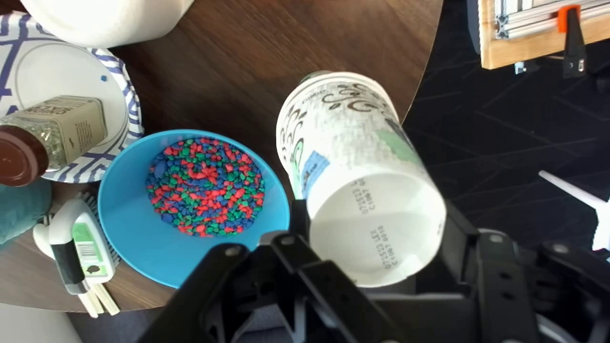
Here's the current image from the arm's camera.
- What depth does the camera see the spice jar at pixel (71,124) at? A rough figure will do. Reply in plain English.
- Estimated at 29 centimetres.
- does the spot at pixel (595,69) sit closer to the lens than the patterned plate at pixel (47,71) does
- no
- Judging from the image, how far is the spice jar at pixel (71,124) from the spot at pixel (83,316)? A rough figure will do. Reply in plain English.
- Best guess: 118 centimetres.
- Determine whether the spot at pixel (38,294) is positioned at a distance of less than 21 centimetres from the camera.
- no
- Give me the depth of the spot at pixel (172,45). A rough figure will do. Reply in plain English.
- Roughly 33 centimetres from the viewpoint.
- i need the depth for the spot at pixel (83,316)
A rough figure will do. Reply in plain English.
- It's roughly 119 centimetres from the lens.
